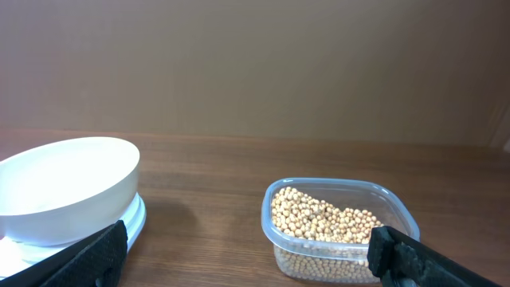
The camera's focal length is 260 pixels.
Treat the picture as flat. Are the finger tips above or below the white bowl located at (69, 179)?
Below

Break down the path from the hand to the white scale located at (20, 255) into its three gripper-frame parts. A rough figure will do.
Left 25 centimetres, down 15 centimetres and forward 13 centimetres

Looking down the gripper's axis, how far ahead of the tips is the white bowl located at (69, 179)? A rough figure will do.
~23 centimetres

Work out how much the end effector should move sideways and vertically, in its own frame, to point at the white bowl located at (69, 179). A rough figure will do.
Left 26 centimetres and down 13 centimetres

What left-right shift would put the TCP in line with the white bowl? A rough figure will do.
Left 26 centimetres

